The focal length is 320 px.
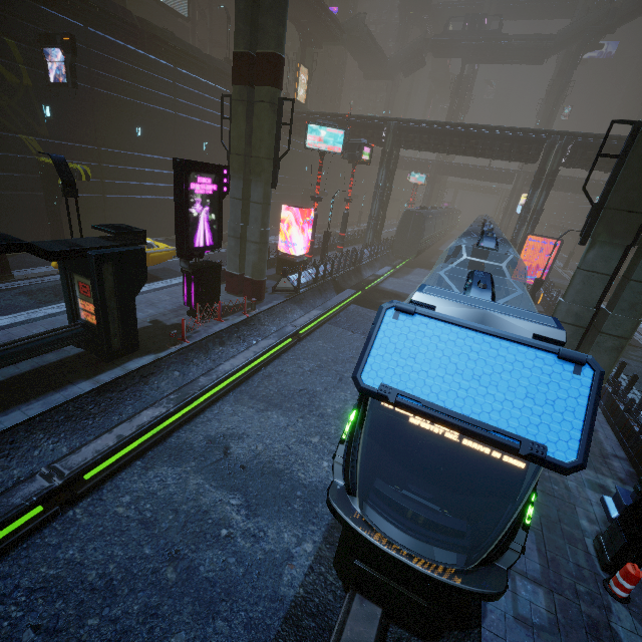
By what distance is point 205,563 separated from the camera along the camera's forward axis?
633cm

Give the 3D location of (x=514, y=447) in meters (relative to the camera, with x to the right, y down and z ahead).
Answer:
(2.10, 1.38, 3.50)

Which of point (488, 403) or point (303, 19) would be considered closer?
point (488, 403)

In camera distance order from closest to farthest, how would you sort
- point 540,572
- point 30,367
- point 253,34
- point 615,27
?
1. point 540,572
2. point 30,367
3. point 253,34
4. point 615,27

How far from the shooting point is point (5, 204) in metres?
17.0

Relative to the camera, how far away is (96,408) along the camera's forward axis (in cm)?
878

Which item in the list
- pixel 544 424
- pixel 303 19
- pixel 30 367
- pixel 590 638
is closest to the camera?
pixel 544 424

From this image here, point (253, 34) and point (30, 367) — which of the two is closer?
point (30, 367)

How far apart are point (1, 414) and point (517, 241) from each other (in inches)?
1329

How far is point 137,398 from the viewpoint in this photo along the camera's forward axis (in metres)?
9.67

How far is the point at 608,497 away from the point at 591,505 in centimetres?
47

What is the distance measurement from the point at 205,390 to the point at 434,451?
288 inches

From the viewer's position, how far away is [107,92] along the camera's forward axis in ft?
64.6

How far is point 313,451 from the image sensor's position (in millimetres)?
9328

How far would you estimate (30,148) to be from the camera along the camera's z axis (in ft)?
56.6

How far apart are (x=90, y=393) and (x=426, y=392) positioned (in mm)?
9061

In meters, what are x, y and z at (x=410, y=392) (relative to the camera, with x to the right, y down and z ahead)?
(1.11, 0.89, 3.98)

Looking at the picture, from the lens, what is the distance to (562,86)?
5000 cm

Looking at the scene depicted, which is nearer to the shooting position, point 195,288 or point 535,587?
point 535,587

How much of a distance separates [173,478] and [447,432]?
6.95 m

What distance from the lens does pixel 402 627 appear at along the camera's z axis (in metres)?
5.77

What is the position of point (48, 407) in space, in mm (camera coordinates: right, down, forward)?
(-6734, 2146, 7938)

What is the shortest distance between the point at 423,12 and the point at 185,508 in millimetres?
94580
